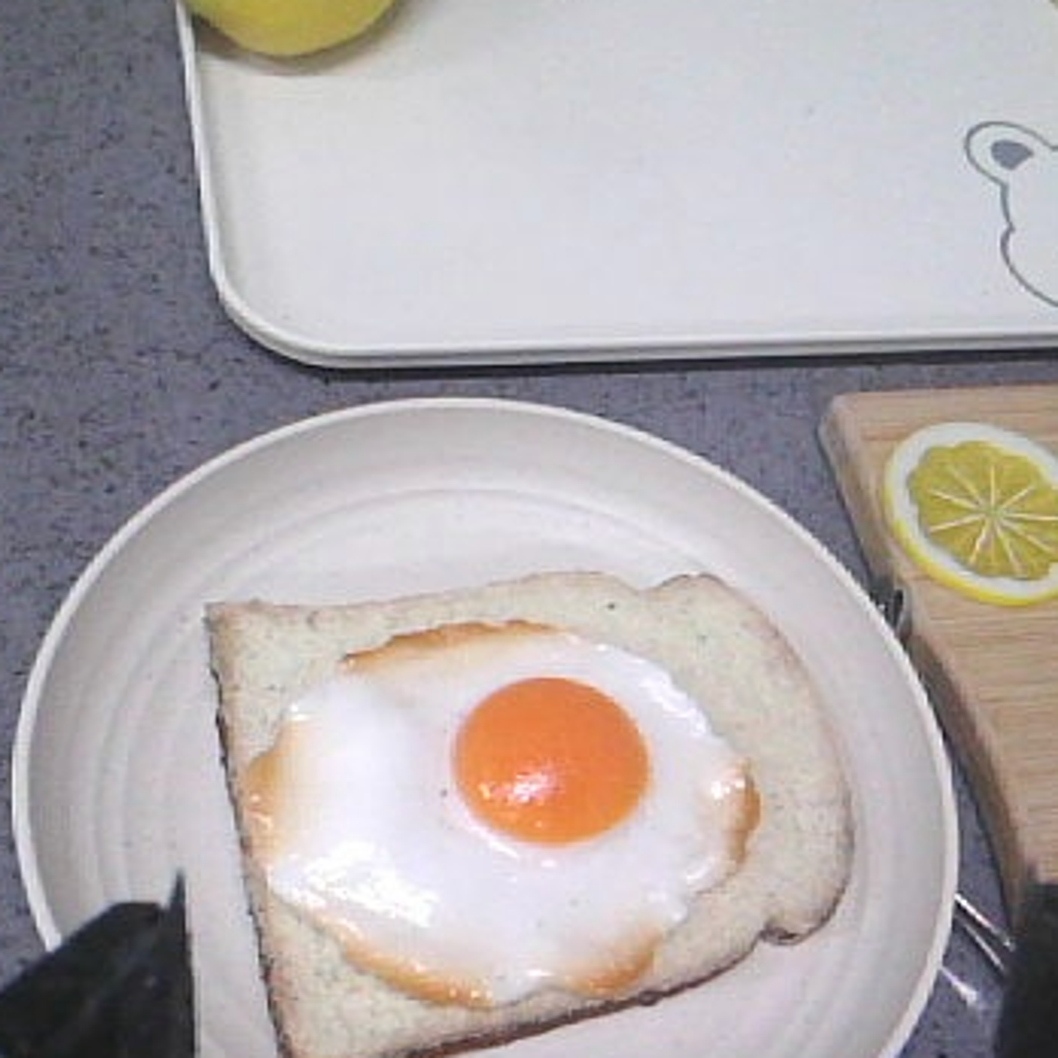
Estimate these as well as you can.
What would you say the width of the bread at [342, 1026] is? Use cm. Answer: Approximately 13.3cm
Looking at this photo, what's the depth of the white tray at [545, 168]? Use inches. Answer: Approximately 18.1in
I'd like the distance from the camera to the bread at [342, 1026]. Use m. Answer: Approximately 0.285m
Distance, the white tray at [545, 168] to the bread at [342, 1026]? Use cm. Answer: Approximately 28.3cm
